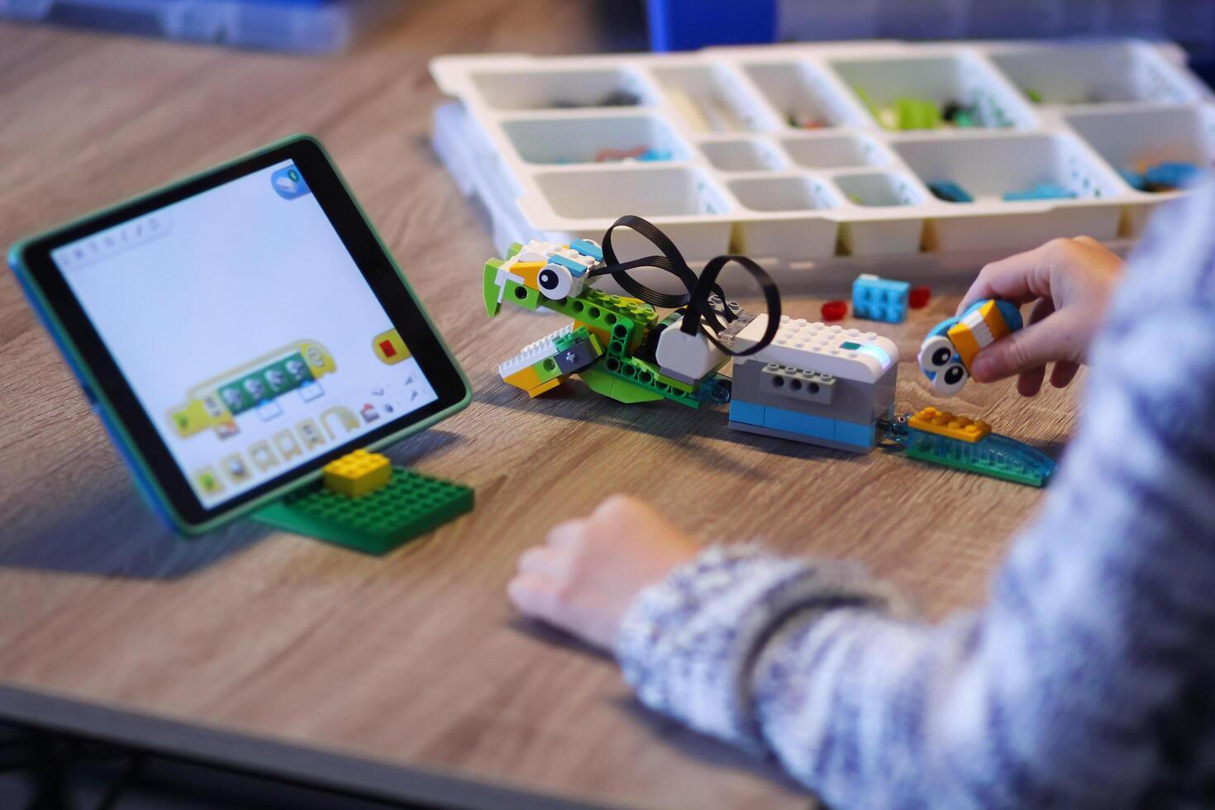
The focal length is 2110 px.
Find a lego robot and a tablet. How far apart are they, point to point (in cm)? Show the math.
Lego robot: at (759, 352), depth: about 90.7 cm
Tablet: at (240, 329), depth: about 85.5 cm
Offset across the image: about 21.5 cm
Depth offset = 90.7 - 85.5 = 5.2 cm
Total distance = sqrt(offset across the image^2 + depth offset^2) = sqrt(21.5^2 + 5.2^2) = 22.1 cm
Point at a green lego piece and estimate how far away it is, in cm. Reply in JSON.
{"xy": [369, 510], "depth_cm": 84.5}
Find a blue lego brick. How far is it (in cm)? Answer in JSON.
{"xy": [798, 423], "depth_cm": 91.4}
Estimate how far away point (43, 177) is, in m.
1.218
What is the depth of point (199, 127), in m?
1.300
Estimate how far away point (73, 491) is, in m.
0.875
